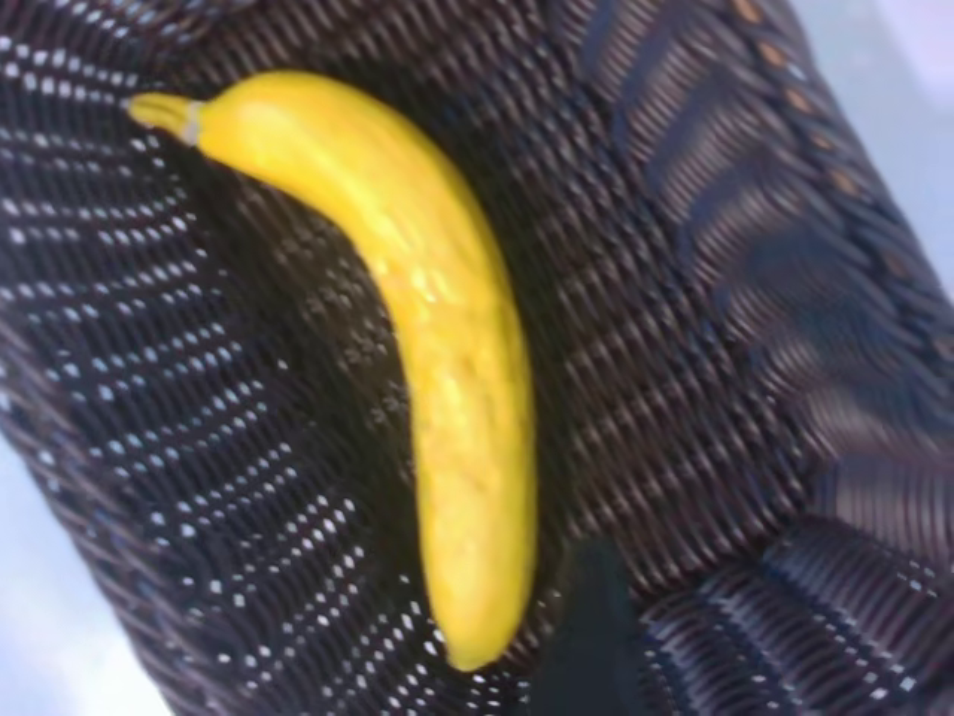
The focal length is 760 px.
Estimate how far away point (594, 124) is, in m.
0.26
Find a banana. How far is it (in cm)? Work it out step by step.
Position in the image: (449, 375)
Edge pixels: (256, 76), (535, 554)
Apparent size = √((535 − 256)² + (554 − 76)²) = 553 px
Real size ≈ 17.5 cm
Depth = focal length × real size ÷ apparent size = 760 × 17.5 ÷ 553 = 24.1 cm
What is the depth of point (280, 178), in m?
0.24
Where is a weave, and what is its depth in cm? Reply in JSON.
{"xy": [716, 375], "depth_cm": 25.8}
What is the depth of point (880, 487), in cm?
21.2
